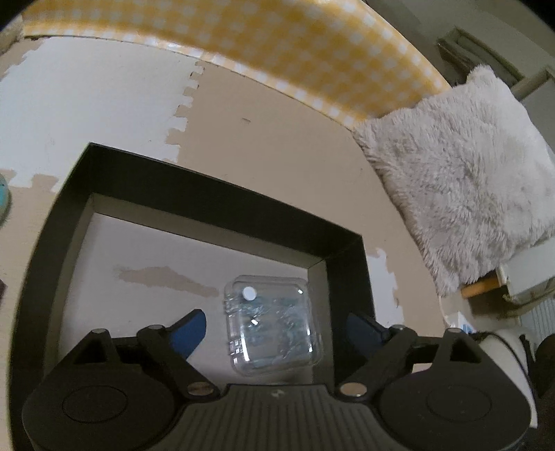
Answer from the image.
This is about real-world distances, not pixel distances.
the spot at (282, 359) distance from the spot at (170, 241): 12.3 cm
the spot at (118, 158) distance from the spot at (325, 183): 26.6 cm
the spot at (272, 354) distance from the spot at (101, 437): 15.9 cm
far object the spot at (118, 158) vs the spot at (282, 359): the spot at (282, 359)
